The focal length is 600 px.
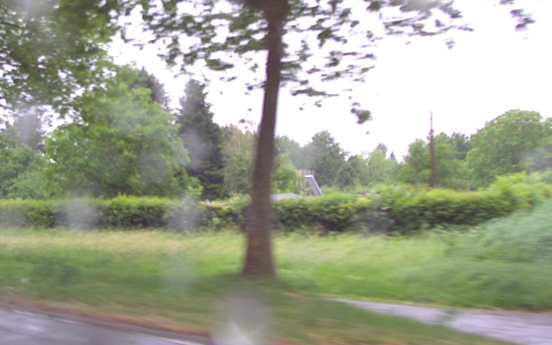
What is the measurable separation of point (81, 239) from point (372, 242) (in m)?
14.4

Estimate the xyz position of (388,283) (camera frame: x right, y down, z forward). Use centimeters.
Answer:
(315, 308, 1759)

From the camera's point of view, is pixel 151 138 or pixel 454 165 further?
pixel 454 165

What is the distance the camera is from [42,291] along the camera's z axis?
895 cm

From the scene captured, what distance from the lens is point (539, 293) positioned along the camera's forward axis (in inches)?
563

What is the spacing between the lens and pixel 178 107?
61331 mm

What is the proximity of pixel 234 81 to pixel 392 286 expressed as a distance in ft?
24.1

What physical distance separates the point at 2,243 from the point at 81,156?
9252 mm

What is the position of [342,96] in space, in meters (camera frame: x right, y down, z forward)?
(1.53, -1.77, 14.82)

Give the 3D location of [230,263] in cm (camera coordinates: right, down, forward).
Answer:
(-171, 325, 2184)

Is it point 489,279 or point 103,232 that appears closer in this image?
point 489,279

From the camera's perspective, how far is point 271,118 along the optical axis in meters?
10.7

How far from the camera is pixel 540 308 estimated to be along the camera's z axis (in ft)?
45.1

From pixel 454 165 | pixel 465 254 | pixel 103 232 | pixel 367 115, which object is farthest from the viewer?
pixel 454 165

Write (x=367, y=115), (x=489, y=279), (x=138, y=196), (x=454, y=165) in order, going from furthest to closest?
1. (x=454, y=165)
2. (x=138, y=196)
3. (x=489, y=279)
4. (x=367, y=115)

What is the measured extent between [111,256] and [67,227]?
11.7 metres

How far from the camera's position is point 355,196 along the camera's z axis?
28.1 meters

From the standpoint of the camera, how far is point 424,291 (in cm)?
1531

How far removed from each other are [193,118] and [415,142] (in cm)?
2232

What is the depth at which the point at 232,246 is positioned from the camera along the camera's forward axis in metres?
25.0

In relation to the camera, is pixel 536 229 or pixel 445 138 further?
pixel 445 138

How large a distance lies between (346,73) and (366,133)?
1351 mm

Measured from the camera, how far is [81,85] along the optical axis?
20.1 meters
